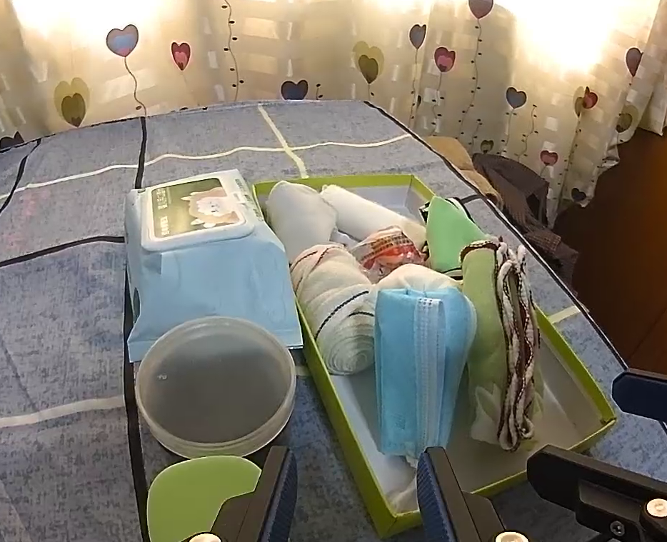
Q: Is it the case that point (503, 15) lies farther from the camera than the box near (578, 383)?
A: yep
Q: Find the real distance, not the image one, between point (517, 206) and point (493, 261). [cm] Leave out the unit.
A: 68.6
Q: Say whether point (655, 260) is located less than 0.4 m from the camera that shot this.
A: nope
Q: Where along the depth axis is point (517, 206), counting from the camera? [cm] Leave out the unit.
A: 83.9
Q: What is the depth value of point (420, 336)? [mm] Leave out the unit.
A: 190
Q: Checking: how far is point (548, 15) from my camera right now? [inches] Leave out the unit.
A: 27.7
